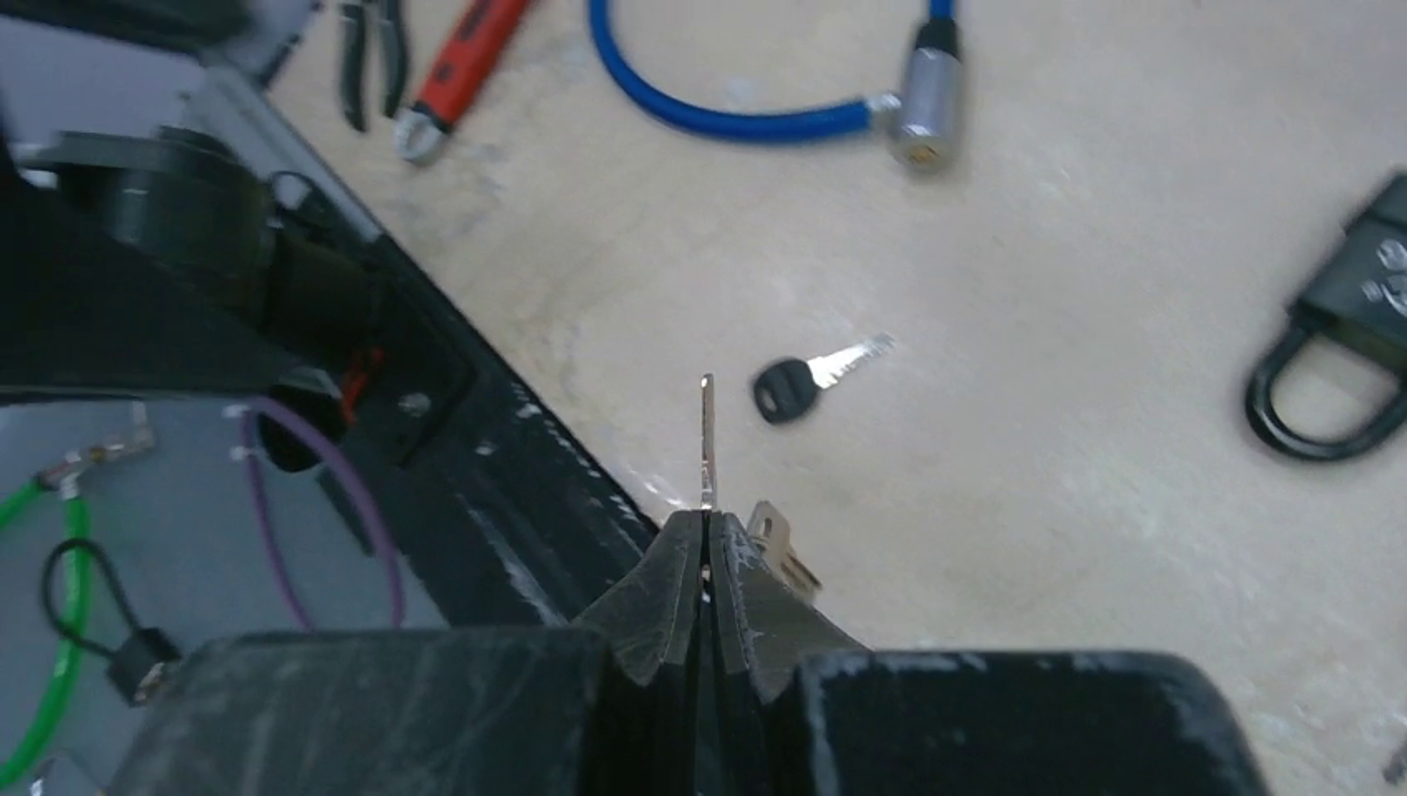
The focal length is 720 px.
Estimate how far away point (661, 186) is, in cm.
36.0
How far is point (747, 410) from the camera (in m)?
0.32
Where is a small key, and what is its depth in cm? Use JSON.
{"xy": [788, 385], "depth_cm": 30.7}
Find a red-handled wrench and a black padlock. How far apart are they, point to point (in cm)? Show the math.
Red-handled wrench: pixel (481, 33), depth ≈ 41.1 cm
Black padlock: pixel (1351, 305), depth ≈ 21.8 cm
Difference across the image ≈ 37.7 cm
Depth difference = 41.1 − 21.8 = 19.3 cm
Straight-line distance = √(difference across the image² + depth difference²) = √(37.7² + 19.3²) = 42.4 cm
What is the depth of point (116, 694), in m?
0.45
